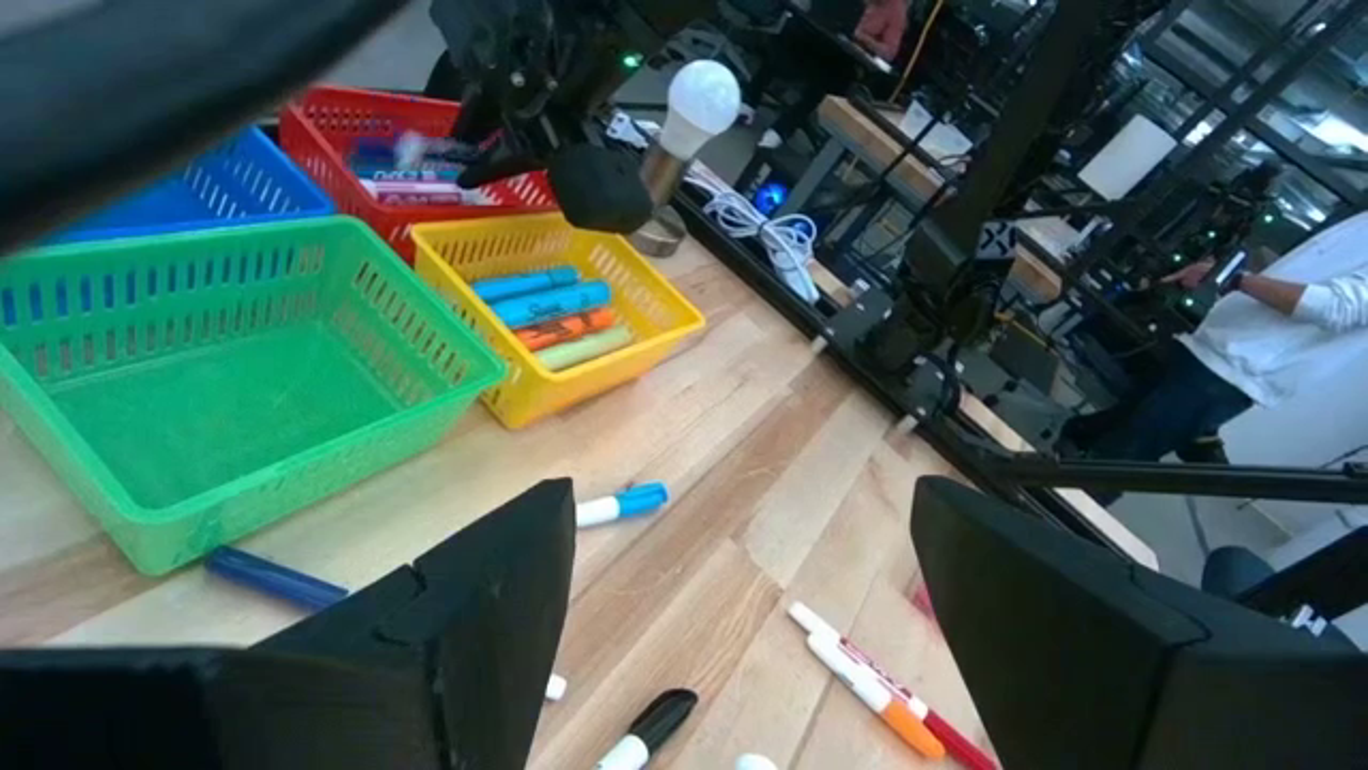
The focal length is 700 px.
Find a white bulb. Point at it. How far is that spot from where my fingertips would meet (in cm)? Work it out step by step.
Where the fingertips would meet: pixel (752, 513), depth ≈ 11.0 cm
White bulb: pixel (706, 88), depth ≈ 54.2 cm
Ahead = object depth - fingertip depth = 54.2 - 11.0 = 43.2 cm
Right of the fingertips ≈ 0.4 cm
Down from the fingertips ≈ -25.7 cm
Straight-line distance = sqrt(ahead^2 + right^2 + down^2) = sqrt(43.2^2 + 0.4^2 + (-25.7)^2) = 50.3 cm
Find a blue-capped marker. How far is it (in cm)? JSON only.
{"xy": [644, 499], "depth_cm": 36.4}
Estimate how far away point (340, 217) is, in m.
0.317
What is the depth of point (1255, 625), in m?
0.062
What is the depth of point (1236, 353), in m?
1.833
